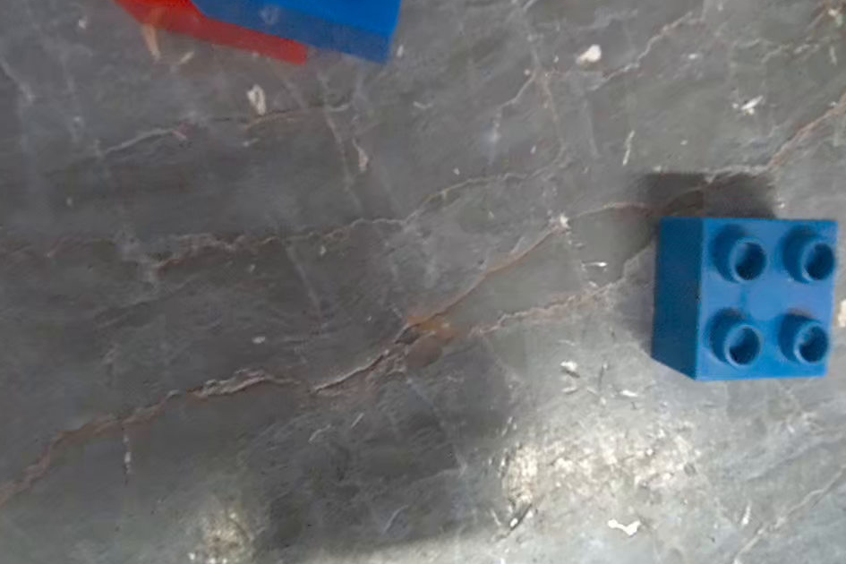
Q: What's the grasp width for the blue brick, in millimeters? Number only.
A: 37
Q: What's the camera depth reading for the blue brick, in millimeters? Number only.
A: 126
